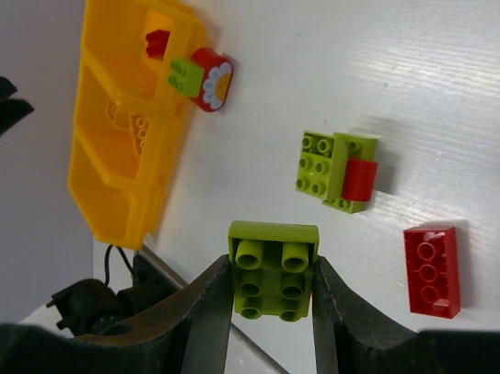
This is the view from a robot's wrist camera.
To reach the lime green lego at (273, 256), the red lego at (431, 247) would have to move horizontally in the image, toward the left.
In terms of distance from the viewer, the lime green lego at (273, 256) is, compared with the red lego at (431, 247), closer.
